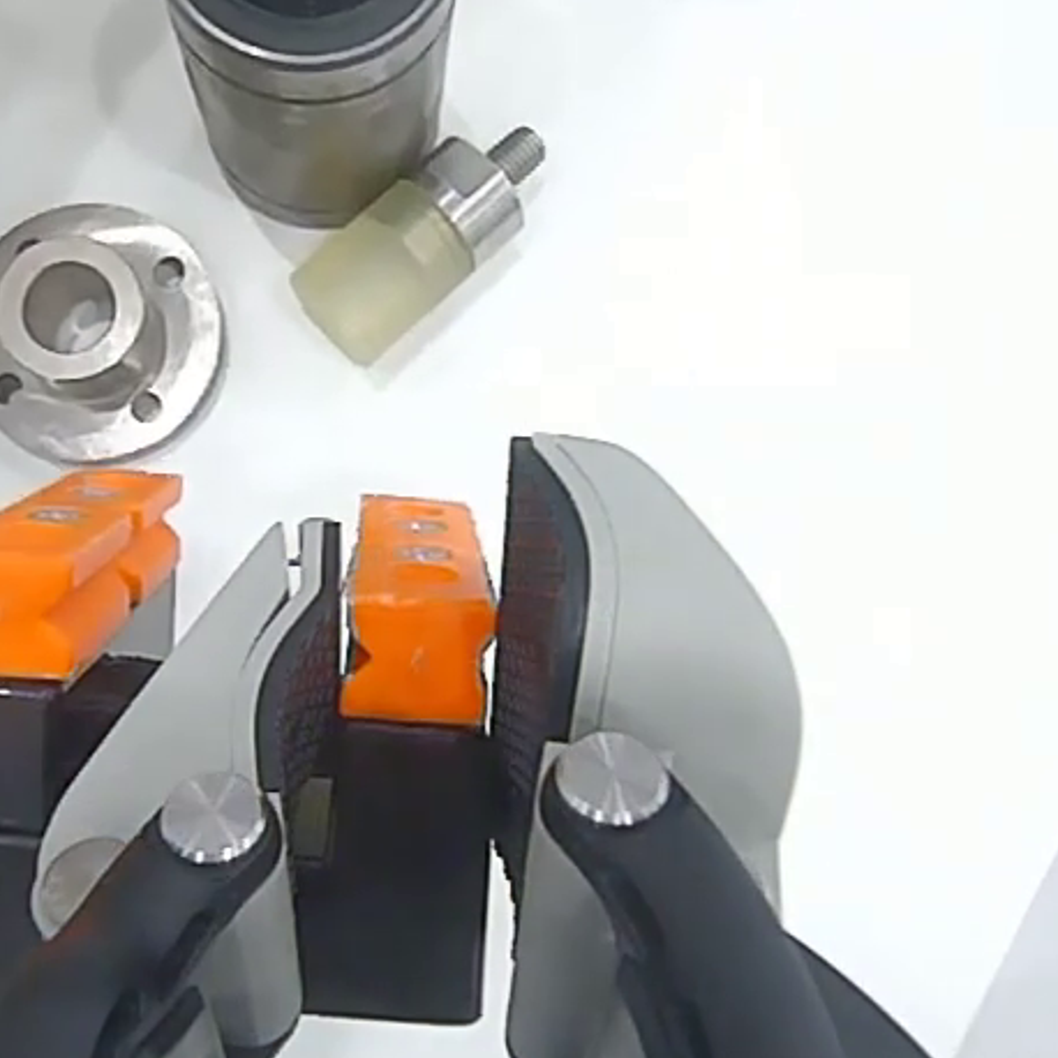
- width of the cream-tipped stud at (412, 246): 2.5 centimeters.
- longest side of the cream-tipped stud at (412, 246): 6.3 centimeters.
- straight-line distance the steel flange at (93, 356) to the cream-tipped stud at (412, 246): 6.8 centimeters.
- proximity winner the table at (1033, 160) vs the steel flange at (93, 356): The steel flange.
